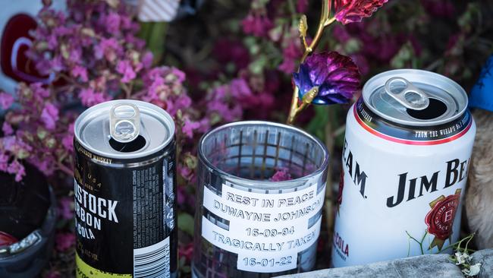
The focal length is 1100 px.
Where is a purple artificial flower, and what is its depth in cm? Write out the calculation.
Position in the image: (328, 77)
Endpoints: (293, 75), (359, 80)
Span in the image = √((359 - 293)² + (80 - 75)²) = 66 px
Real span ≈ 3.6 cm
Depth = focal length × real span / span in the image = 1100 × 3.6 / 66 = 60.0 cm
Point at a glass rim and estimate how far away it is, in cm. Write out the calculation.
Position in the image: (267, 124)
Endpoints: (199, 148), (328, 157)
Span in the image = √((328 - 199)² + (157 - 148)²) = 129 px
Real span ≈ 6.9 cm
Depth = focal length × real span / span in the image = 1100 × 6.9 / 129 = 58.8 cm
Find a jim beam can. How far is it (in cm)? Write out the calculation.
Position in the image: (403, 168)
Endpoints: (378, 260), (428, 72)
Span in the image = √((428 - 378)² + (260 - 72)²) = 195 px
Real span ≈ 10.3 cm
Depth = focal length × real span / span in the image = 1100 × 10.3 / 195 = 58.1 cm
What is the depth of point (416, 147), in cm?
55.7
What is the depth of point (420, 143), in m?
0.555
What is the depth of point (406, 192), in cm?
57.7
